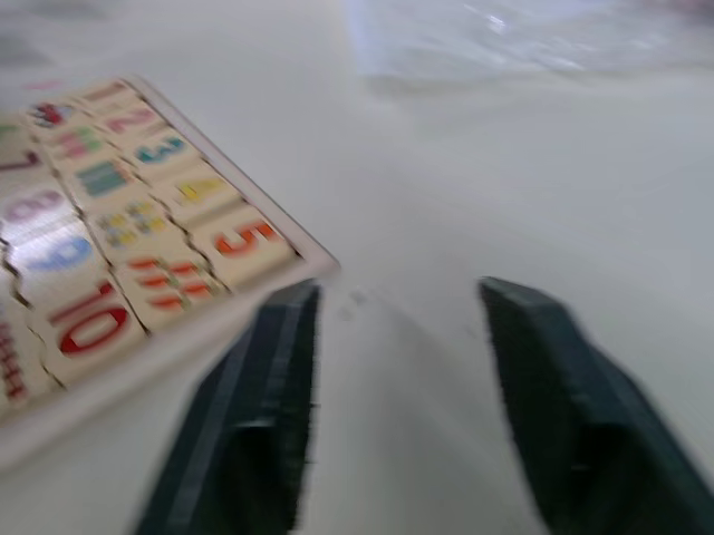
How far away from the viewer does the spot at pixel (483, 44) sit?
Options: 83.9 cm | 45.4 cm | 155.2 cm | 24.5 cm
24.5 cm
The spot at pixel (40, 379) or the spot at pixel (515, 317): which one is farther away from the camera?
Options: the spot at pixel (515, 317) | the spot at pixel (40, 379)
the spot at pixel (40, 379)
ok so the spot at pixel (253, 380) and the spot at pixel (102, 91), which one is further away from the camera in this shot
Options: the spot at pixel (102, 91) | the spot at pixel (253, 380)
the spot at pixel (102, 91)
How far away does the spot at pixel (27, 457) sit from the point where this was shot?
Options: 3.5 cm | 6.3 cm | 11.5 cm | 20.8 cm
11.5 cm
